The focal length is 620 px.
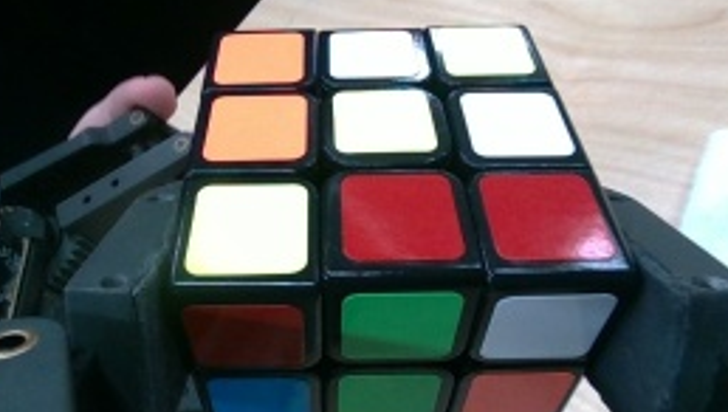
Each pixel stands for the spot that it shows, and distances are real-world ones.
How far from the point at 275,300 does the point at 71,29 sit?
0.910 meters

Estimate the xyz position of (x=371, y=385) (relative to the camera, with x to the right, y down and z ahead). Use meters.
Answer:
(0.001, 0.026, 0.090)

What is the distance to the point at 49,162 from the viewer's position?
0.608ft

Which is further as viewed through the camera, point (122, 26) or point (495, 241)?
point (122, 26)

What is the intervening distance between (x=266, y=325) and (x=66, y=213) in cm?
13.2

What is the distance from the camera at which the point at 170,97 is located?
0.676 ft

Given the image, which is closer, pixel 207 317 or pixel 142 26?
pixel 207 317

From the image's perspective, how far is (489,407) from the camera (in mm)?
97

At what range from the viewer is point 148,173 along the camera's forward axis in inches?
7.23

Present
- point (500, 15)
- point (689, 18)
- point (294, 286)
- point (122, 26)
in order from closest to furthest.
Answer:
point (294, 286) < point (689, 18) < point (500, 15) < point (122, 26)

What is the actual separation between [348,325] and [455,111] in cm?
3.8

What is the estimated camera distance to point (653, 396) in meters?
0.077

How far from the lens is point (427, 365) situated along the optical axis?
8.8 cm

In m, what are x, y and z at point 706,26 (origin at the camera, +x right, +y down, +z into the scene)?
(0.144, -0.076, 0.264)

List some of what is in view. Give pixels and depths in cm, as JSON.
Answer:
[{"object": "cube", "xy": [396, 272], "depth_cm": 7.5}]

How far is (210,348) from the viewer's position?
80mm

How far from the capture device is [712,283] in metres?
0.072

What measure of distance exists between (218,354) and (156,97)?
143mm
